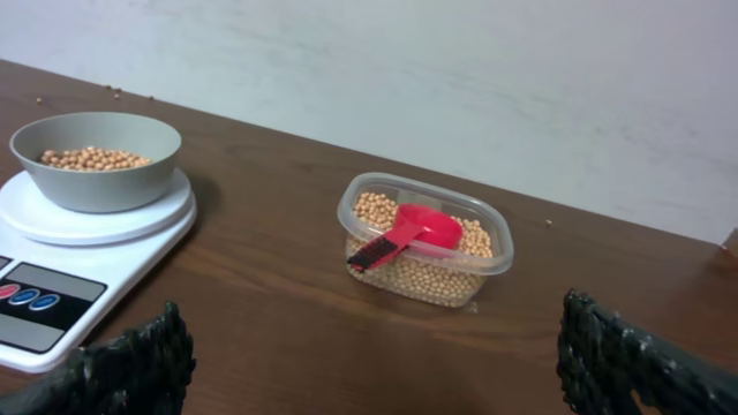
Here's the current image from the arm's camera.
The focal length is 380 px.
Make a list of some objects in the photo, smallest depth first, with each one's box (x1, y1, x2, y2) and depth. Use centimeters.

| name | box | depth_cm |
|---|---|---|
| white kitchen scale | [0, 169, 196, 372] | 27.2 |
| gray bowl | [10, 112, 181, 213] | 28.6 |
| clear plastic container | [338, 173, 514, 307] | 32.3 |
| soybean | [39, 146, 151, 172] | 34.3 |
| red measuring scoop | [347, 204, 462, 272] | 37.5 |

